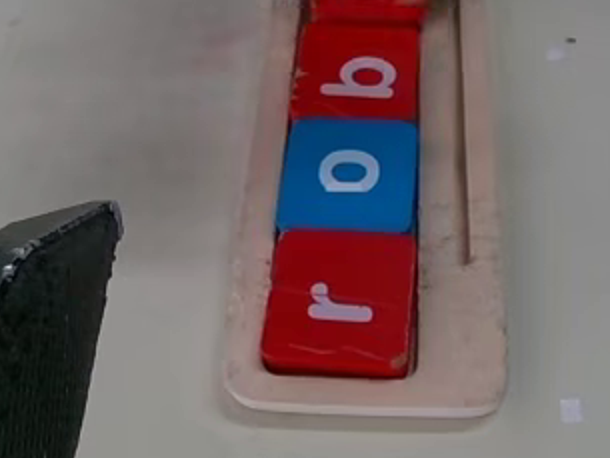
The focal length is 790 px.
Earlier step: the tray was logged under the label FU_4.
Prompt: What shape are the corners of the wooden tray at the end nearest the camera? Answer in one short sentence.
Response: The tray's near corners are rounded.

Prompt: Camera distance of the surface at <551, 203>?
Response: About 18 cm

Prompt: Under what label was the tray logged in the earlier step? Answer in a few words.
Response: FU_4

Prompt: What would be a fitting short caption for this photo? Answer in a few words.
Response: Letter tiles in a wooden tray

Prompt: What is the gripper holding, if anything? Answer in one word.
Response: Nothing

